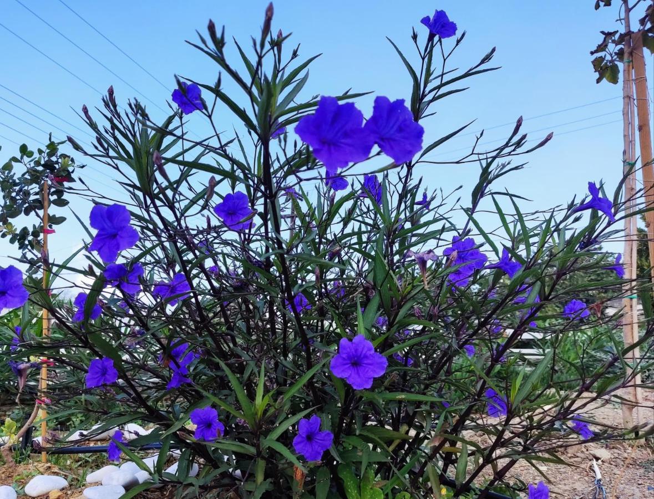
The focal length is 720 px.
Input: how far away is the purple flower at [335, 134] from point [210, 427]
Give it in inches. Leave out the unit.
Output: 12.8
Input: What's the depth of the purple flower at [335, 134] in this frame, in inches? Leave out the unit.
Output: 20.2
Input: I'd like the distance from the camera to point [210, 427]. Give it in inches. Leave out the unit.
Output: 26.9
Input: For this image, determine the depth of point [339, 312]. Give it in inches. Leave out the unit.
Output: 29.8
